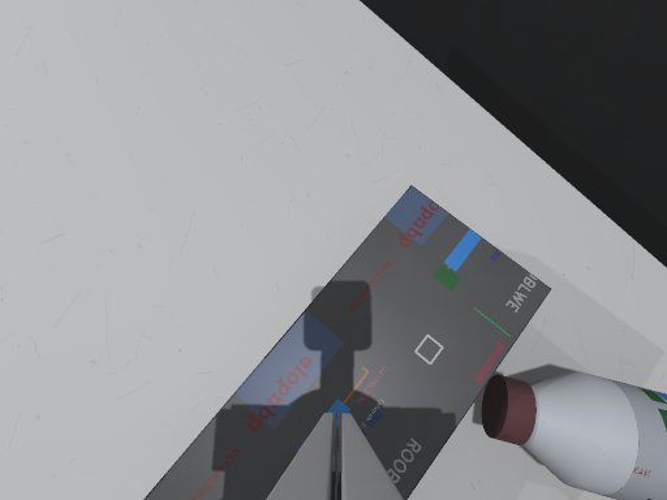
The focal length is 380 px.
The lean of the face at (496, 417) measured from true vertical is 0°.
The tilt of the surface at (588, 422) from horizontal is 30°.
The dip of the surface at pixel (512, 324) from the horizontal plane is 0°.
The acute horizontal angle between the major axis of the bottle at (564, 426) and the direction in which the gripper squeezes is 13°.
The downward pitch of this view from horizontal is 75°.
